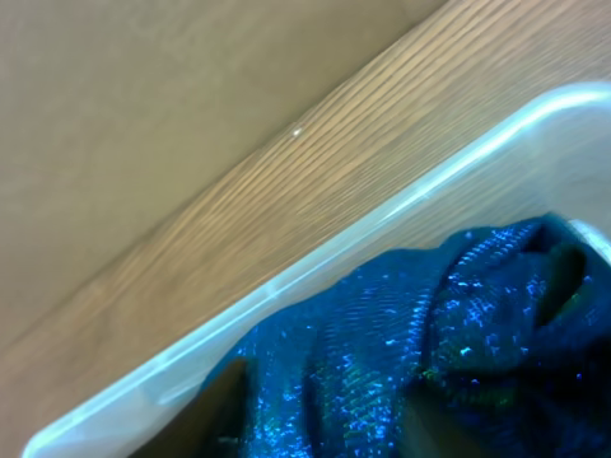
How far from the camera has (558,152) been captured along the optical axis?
153 mm

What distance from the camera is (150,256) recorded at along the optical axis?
0.460 metres

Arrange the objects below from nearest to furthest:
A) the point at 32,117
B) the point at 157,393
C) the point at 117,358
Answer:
the point at 157,393 < the point at 32,117 < the point at 117,358

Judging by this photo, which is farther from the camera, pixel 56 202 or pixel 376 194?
pixel 56 202

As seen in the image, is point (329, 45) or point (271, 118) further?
point (271, 118)

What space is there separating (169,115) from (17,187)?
0.142 m

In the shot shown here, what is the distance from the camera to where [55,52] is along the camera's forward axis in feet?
0.854

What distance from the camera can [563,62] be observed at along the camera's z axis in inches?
10.46

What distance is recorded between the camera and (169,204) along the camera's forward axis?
43.4cm

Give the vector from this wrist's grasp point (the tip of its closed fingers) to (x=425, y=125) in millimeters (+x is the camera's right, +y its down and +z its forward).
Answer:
(90, -113, 216)

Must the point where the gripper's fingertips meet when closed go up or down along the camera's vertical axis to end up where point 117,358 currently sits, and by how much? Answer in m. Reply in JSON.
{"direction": "down", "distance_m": 0.108}

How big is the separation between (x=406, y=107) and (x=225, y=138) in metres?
0.162

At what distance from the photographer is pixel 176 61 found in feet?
0.969

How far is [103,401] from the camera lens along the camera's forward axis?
0.790 ft

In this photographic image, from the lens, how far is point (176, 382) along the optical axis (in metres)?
0.242

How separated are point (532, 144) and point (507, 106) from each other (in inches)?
5.91

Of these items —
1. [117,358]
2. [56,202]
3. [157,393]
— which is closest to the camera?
[157,393]

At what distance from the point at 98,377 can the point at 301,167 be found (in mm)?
337

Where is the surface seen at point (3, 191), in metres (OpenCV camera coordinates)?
(-0.249, -0.031, 0.342)

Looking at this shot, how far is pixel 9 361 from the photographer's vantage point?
0.588 m

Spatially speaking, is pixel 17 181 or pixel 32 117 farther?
pixel 17 181

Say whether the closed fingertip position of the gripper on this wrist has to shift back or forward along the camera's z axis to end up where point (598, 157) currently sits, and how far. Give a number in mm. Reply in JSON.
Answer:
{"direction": "forward", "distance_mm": 49}

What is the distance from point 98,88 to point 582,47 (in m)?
0.328

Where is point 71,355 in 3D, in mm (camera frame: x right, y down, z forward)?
(-285, 155, 507)

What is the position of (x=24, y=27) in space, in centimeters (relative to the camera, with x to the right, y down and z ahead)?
(-16.4, -11.8, 24.2)

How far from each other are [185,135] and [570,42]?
0.297m

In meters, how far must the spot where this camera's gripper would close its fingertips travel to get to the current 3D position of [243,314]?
0.112
